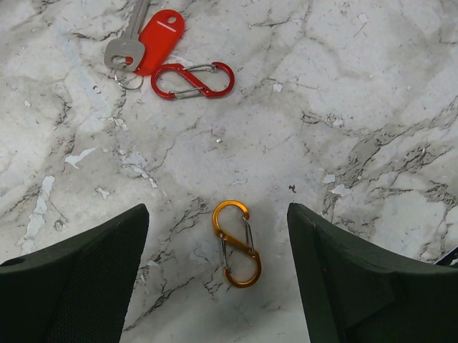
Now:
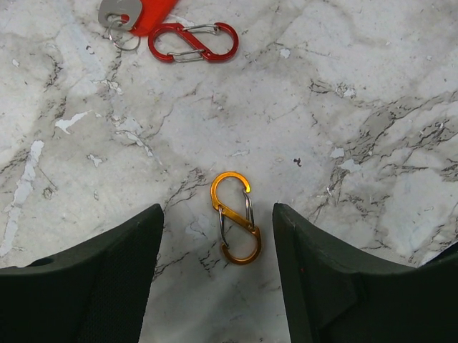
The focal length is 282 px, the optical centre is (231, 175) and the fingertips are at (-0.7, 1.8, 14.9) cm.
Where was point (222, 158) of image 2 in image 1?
[222, 187]
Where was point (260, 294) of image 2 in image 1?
[261, 314]
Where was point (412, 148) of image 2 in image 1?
[398, 172]
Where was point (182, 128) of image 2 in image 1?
[184, 160]
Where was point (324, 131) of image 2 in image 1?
[316, 158]
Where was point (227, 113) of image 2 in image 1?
[226, 145]
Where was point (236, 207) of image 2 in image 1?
[236, 233]
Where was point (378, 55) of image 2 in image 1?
[363, 87]
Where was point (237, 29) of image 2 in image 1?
[233, 67]
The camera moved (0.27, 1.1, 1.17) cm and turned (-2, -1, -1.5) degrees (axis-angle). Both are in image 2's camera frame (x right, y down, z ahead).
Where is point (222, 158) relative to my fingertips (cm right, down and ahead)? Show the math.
In image 1: (222, 187)
Lens distortion: small
Corrected for the turn = (222, 187) rotated by (2, 1, 1.5) degrees = (227, 177)
Parallax in y = 177 - 158 = 19 px
Pixels from centre = 177 - 175 = 2 px
Depth = (focal length × move down - pixels from centre × move ahead) / parallax = (282 × 1.1 - 2 × 1.17) / 19 = (310.2 - 2.34) / 19 = 307.86 / 19 = 16.2 cm
Right of the camera = (x - centre x) × depth / focal length = (222 - 231) × 16.2 / 282 = -0.5 cm
Down from the camera = (y - centre y) × depth / focal length = (158 - 175) × 16.2 / 282 = -1.0 cm
From the fingertips = (right, down, depth) - fingertips = (-0.5, -1.0, 16.2) - (-0.7, 1.8, 14.9) = (0.2, -2.8, 1.3) cm
Between the fingers? no
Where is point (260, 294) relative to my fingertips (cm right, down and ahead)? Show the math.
In image 1: (261, 314)
Lens distortion: small
Corrected for the turn = (261, 314) rotated by (2, 1, 1.5) degrees = (262, 303)
Parallax in y = 303 - 294 = 9 px, too small to triangulate
Estimated depth ≈ 15.6 cm
Right of the camera = (x - centre x) × depth / focal length = (260 - 231) × 15.6 / 282 = 1.6 cm
Down from the camera = (y - centre y) × depth / focal length = (294 - 175) × 15.6 / 282 = 6.6 cm
From the fingertips = (right, down, depth) - fingertips = (1.6, 6.6, 15.6) - (-0.7, 1.8, 14.9) = (2.3, 4.8, 0.7) cm
Between the fingers? no
